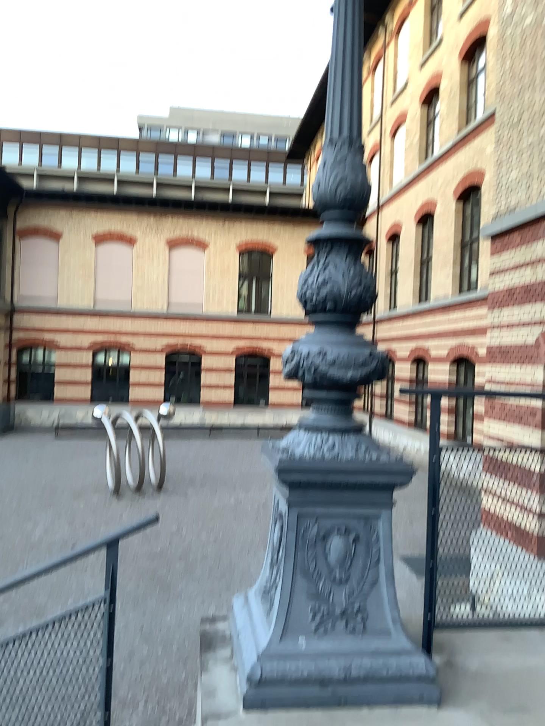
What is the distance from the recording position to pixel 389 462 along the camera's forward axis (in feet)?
6.56

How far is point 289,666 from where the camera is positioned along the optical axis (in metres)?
1.87

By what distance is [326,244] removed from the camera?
214 centimetres

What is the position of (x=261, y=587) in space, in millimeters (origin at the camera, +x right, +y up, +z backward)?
(-37, -830, -2156)

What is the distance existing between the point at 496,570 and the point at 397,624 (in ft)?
1.40

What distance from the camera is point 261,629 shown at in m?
1.99

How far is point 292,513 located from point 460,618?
0.83m

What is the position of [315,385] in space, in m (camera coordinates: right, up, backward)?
(0.15, -0.11, -2.07)

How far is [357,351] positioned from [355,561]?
700 millimetres

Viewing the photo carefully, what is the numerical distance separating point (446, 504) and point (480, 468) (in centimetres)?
19

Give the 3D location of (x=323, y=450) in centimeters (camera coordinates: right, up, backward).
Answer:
(17, -31, -197)

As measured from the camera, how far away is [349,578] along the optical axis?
1999 millimetres

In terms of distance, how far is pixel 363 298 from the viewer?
2.11m

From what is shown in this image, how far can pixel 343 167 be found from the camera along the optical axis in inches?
84.6

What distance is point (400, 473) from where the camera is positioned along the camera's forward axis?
201 cm

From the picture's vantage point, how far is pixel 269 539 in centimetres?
221
